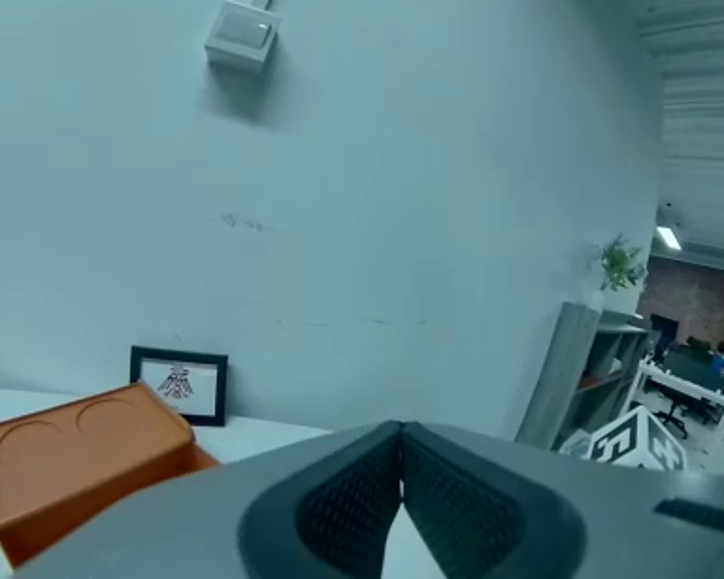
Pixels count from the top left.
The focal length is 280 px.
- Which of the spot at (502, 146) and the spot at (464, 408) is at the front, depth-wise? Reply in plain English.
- Should be the spot at (502, 146).
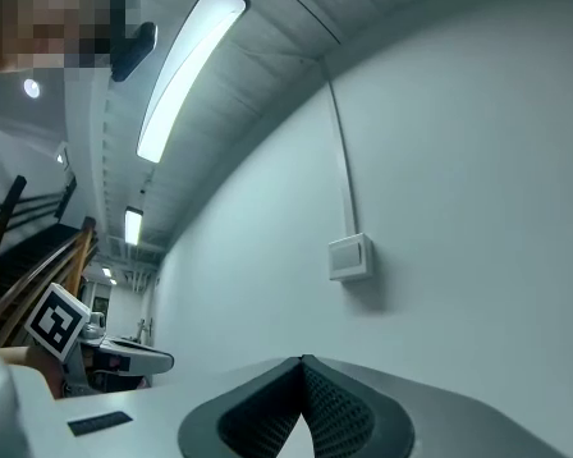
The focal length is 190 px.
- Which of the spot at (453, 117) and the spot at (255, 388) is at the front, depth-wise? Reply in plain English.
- Should be the spot at (255, 388).
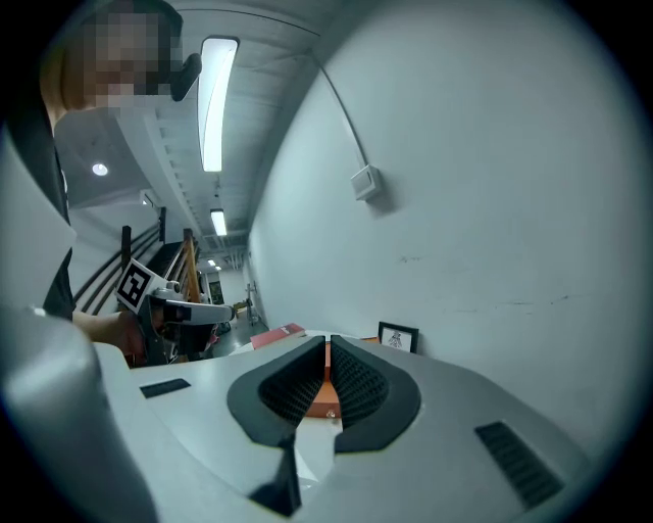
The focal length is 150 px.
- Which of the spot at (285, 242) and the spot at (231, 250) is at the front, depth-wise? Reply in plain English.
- Should be the spot at (285, 242).
